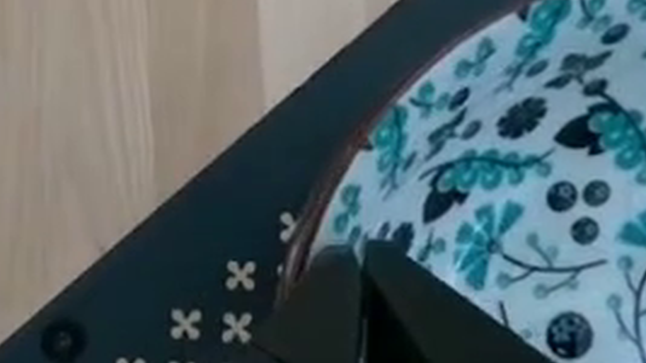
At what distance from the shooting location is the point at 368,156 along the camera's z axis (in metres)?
0.11

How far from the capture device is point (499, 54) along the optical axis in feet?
0.39

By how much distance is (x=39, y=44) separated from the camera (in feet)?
1.06

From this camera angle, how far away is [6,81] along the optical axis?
321 millimetres

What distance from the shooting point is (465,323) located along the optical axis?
3.18 inches

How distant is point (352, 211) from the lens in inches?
4.47

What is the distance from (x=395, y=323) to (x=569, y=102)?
0.07 meters

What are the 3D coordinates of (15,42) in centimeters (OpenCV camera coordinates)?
(-13.0, -5.9, 32.2)

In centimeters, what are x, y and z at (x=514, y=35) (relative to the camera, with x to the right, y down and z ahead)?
(2.8, -2.2, 11.6)

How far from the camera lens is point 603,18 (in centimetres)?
12.1

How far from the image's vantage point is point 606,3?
4.65 inches

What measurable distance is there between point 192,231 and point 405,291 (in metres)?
0.09

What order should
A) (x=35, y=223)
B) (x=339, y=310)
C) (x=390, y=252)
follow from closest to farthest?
(x=339, y=310) < (x=390, y=252) < (x=35, y=223)

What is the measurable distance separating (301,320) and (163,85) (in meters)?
0.26

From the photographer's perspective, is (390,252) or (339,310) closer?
(339,310)

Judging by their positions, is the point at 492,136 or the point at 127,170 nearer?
the point at 492,136

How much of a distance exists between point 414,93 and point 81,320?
99mm

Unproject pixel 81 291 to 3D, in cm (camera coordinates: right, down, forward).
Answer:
(-5.3, 2.4, 17.1)

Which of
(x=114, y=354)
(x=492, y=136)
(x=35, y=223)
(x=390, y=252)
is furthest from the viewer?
(x=35, y=223)

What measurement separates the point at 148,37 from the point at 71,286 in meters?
0.18

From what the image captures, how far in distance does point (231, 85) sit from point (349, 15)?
59 mm

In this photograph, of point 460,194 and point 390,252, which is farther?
point 460,194

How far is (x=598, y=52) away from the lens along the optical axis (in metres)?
0.13
